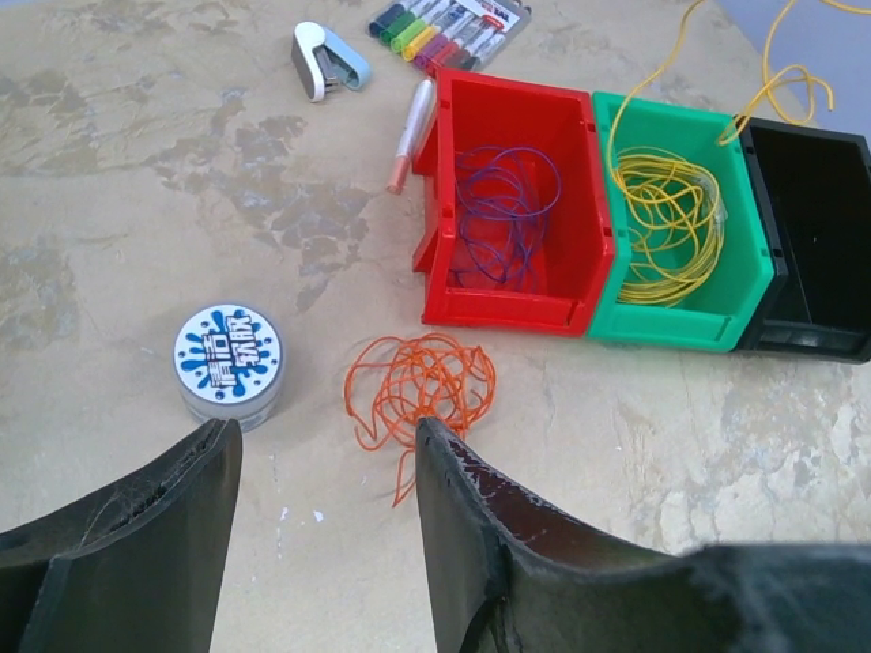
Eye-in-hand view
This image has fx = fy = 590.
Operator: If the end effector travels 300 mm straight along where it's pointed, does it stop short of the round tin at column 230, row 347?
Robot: no
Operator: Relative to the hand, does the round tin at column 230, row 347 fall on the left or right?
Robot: left
